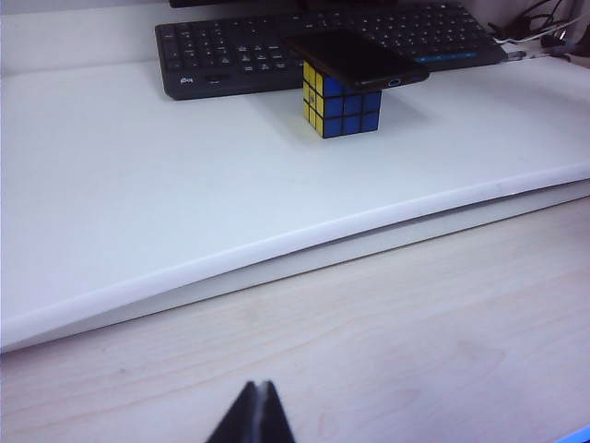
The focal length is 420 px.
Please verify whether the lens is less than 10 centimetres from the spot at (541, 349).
No.
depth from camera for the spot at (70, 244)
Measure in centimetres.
27.3 centimetres.
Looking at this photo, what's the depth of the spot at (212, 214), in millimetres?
297 millimetres.
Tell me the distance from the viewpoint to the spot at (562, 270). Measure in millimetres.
321 millimetres.
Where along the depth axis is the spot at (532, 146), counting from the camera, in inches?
14.5 inches.
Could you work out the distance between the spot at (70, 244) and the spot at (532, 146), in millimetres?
373 millimetres.
